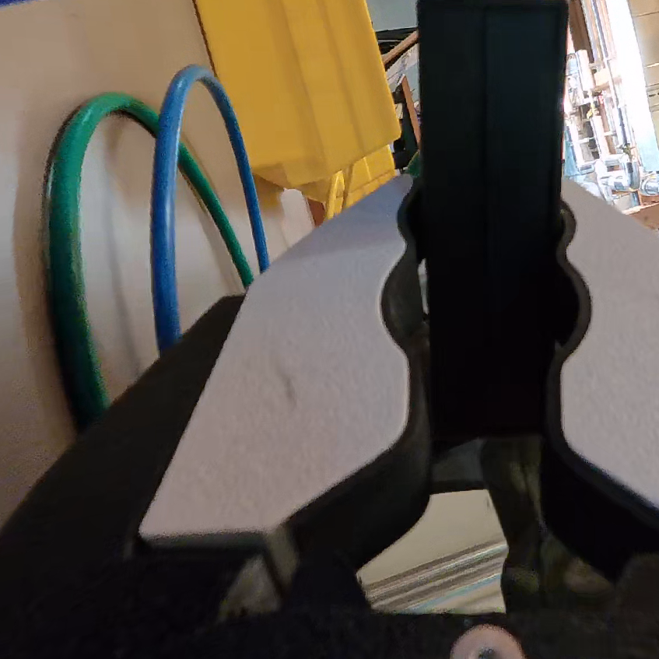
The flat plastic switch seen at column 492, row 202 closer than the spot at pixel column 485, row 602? Yes
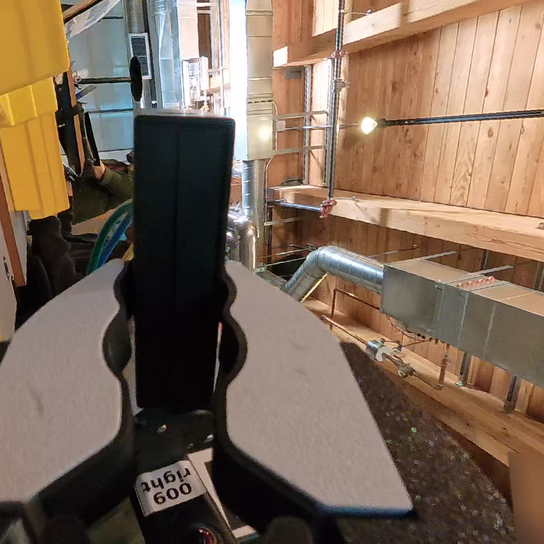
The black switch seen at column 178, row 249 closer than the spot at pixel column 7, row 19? Yes
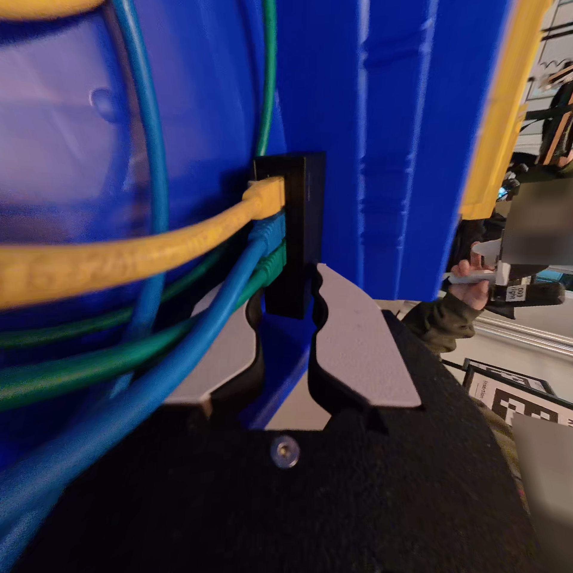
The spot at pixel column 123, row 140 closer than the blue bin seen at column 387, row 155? Yes
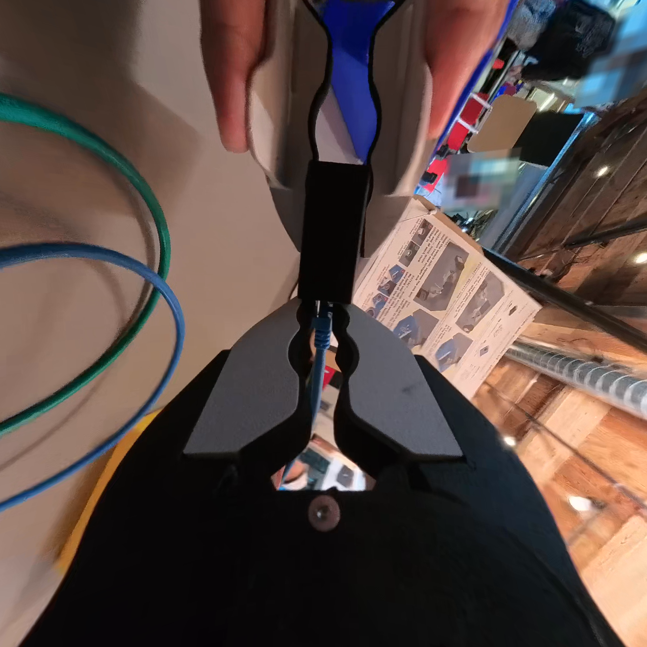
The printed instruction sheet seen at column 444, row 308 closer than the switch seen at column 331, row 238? No
